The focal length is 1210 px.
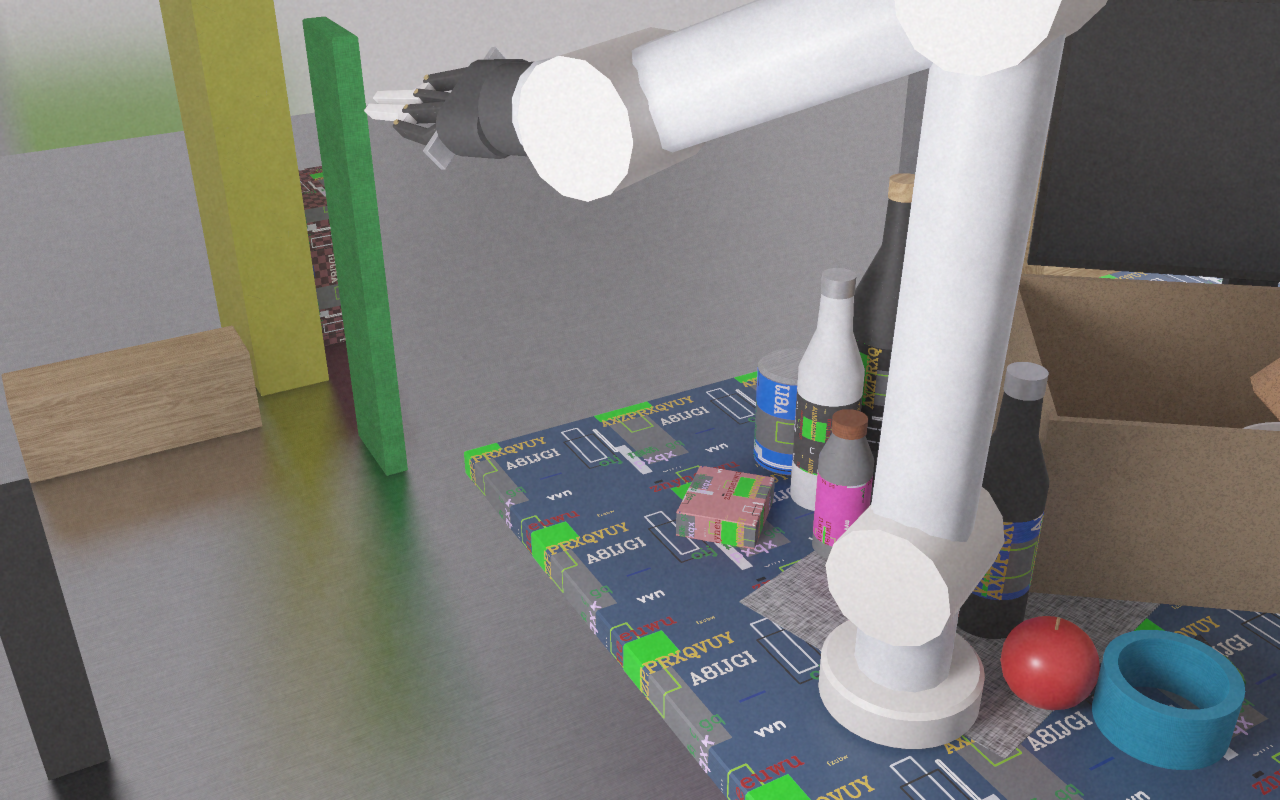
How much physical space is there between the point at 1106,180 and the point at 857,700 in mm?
802

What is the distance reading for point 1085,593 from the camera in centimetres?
103.2

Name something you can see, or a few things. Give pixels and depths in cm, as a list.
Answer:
- bottle (1016,502): 92.1 cm

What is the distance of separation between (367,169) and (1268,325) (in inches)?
65.04

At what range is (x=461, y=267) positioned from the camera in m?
3.678

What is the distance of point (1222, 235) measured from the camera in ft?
4.607

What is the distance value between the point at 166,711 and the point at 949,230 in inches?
68.52

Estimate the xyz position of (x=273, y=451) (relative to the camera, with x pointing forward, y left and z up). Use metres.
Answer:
(2.743, 0.831, -0.117)

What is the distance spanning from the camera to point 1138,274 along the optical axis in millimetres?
1644

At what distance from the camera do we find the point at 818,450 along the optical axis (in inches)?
44.01

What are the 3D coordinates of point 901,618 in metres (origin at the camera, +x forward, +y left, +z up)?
(0.832, -0.180, -0.150)

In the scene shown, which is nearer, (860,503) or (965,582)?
(965,582)

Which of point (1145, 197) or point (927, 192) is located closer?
point (927, 192)

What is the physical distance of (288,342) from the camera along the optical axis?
2.939 m

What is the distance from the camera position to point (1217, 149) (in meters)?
1.360

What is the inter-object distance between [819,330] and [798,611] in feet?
0.821

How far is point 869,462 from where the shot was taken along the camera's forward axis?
1.041m
